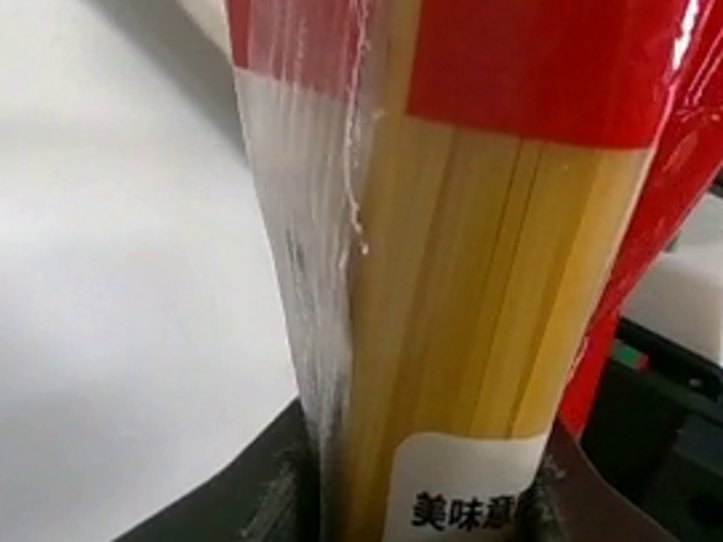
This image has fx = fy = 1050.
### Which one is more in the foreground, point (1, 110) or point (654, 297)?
Pretty sure it's point (654, 297).

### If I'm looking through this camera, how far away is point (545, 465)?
About 10.7cm from the camera.

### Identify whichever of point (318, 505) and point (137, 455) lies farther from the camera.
Point (137, 455) is further away.

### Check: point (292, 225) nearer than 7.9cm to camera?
No

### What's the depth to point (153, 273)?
Approximately 55.7cm.

